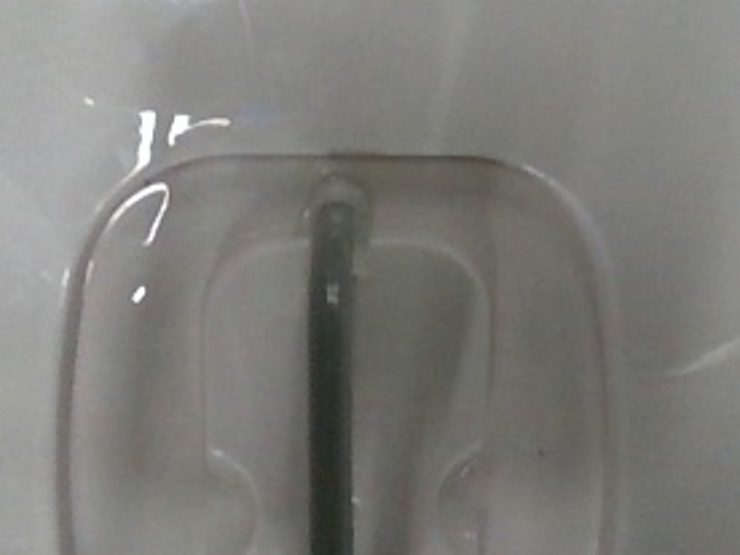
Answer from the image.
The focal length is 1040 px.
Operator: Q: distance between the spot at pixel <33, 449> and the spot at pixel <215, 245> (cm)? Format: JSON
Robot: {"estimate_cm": 5.5}
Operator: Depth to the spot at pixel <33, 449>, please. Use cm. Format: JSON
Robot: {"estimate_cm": 20.8}
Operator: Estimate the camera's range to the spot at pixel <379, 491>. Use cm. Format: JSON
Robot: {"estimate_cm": 20.8}
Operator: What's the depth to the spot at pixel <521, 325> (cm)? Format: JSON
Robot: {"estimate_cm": 21.2}
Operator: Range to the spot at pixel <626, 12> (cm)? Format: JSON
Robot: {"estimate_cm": 20.5}
